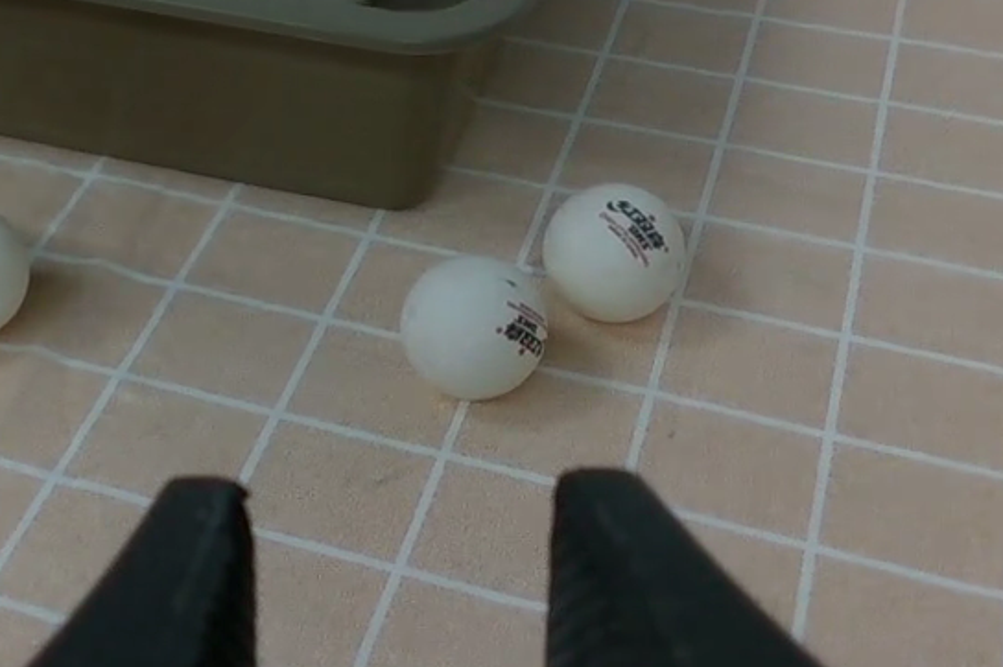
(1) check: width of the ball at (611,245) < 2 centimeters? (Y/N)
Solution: N
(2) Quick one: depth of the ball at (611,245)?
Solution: 46.6 centimeters
